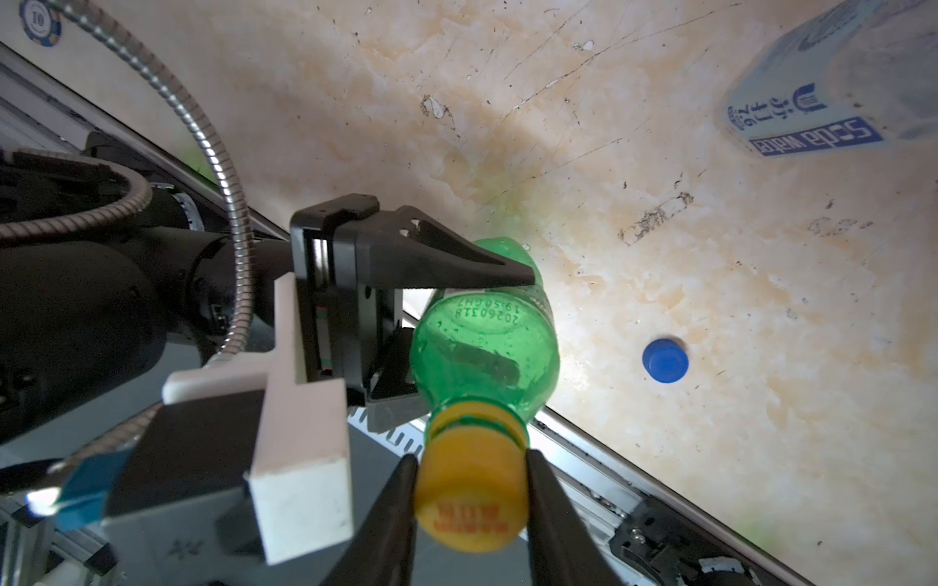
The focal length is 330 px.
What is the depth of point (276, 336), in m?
0.10
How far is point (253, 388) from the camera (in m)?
0.09
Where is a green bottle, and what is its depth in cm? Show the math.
Location: (483, 350)
Edge pixels: (423, 396), (551, 393)
Size in pixels = √((551 − 423)² + (396 − 393)²) = 128 px
Physical size ≈ 4.7 cm
Distance from the camera = focal length × physical size ÷ size in pixels = 330 × 4.7 ÷ 128 = 12.1 cm
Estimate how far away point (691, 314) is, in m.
0.27
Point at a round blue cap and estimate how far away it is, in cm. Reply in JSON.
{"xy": [666, 363], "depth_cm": 27.1}
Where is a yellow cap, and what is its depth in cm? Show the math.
Location: (470, 493)
Edge pixels: (417, 477), (526, 477)
Size in pixels = 526 − 417 = 109 px
Physical size ≈ 2.7 cm
Distance from the camera = focal length × physical size ÷ size in pixels = 330 × 2.7 ÷ 109 = 8.2 cm
